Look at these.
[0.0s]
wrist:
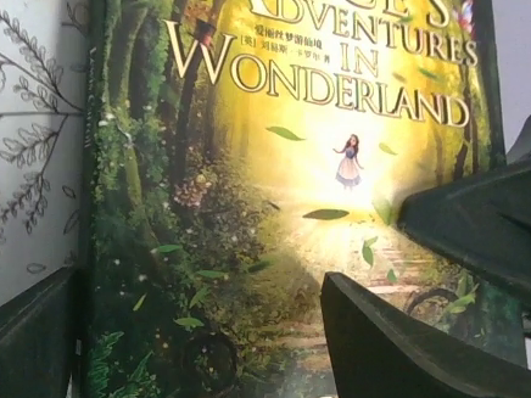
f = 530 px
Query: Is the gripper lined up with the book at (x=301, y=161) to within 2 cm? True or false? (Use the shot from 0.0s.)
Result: False.
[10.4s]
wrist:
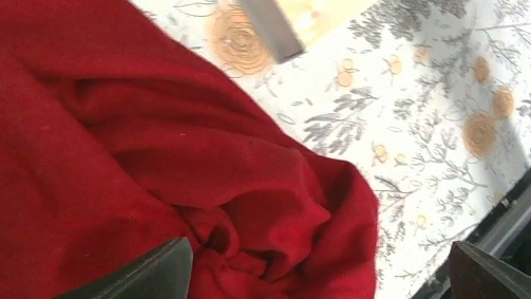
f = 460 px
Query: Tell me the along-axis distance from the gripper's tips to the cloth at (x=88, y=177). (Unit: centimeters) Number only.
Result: 6.3
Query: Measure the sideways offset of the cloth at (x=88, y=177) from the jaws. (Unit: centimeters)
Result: left 11.3
